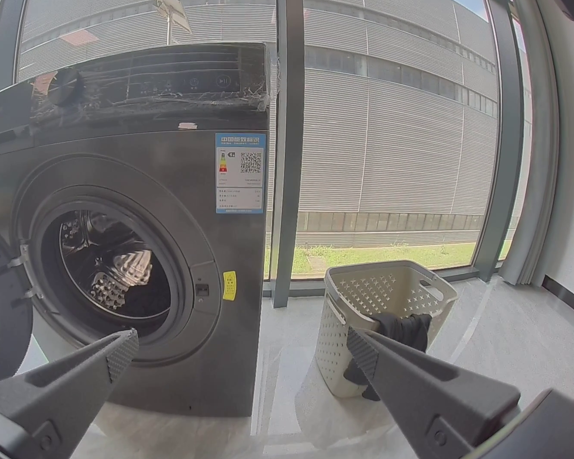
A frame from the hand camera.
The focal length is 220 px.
the laundry basket at pixel (385, 295) camera depth (millimetres) = 822
camera depth of the dark garment at pixel (401, 328) (millimetres) = 496
measured distance the dark garment at pixel (401, 328) to the laundry basket at pixel (385, 295) (millimetres) = 341
